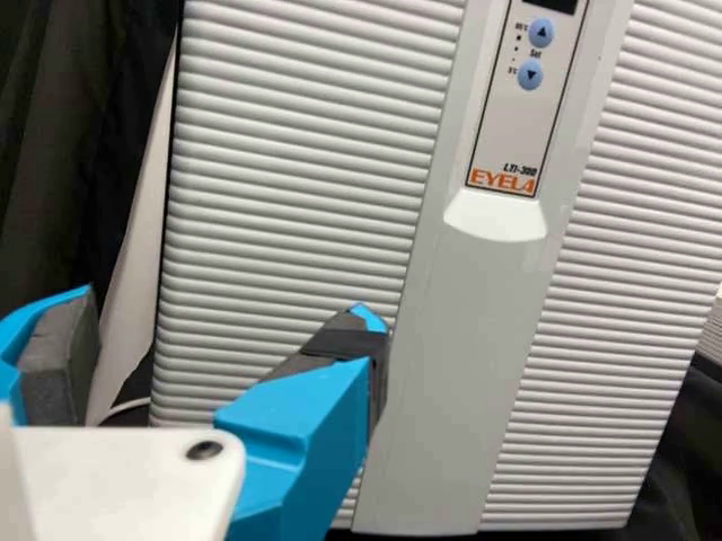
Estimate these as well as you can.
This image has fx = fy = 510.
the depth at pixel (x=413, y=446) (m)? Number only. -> 0.295
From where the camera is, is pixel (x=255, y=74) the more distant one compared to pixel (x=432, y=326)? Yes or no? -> no
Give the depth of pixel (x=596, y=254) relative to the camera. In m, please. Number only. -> 0.281
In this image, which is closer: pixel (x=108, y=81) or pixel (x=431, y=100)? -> pixel (x=431, y=100)
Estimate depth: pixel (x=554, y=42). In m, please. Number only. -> 0.245
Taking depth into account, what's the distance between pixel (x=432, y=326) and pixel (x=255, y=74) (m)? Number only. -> 0.154
